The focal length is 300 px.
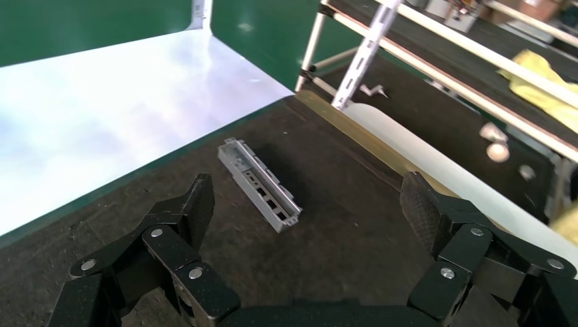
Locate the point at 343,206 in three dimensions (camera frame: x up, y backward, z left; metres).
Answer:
(-0.048, -0.369, -0.066)

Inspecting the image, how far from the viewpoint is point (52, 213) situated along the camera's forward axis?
0.276 meters

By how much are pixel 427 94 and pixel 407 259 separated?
4.301ft

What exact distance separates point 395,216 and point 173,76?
482mm

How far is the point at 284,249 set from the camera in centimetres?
31.2

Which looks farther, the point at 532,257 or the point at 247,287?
the point at 247,287

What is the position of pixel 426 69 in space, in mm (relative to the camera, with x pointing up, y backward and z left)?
(298, -901, -417)

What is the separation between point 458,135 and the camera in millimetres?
1291

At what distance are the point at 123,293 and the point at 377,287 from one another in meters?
0.272

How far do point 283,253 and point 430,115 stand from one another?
1.250m

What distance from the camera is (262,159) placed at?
382 mm

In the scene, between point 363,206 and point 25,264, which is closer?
point 25,264

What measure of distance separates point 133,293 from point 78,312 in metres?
0.029

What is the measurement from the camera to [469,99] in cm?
86.6

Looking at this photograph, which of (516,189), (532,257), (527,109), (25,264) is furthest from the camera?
(516,189)

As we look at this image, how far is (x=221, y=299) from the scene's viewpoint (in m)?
0.075

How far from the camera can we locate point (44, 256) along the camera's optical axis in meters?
0.252

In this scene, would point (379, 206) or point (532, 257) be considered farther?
point (379, 206)

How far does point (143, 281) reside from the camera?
0.102 m

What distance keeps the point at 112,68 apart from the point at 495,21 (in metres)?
1.490

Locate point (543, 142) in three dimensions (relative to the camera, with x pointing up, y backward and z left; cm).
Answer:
(6.7, -78.9, -68.2)

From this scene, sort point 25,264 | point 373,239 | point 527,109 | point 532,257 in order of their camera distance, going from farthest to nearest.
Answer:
1. point 527,109
2. point 373,239
3. point 25,264
4. point 532,257

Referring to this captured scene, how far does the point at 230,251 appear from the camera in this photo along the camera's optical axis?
295 mm
